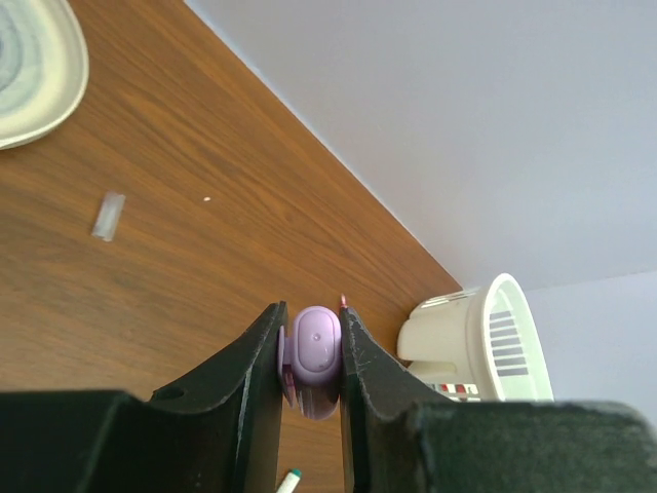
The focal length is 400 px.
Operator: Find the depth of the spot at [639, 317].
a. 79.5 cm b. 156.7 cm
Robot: a
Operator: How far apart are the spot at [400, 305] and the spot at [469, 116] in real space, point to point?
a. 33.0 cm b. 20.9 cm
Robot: a
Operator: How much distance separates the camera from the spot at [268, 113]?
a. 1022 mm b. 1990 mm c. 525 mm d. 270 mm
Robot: c
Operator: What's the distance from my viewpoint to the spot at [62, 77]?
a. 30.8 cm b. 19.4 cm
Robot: a
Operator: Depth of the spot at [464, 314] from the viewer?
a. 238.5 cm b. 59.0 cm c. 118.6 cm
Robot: b
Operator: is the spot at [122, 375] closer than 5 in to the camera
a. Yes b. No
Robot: b
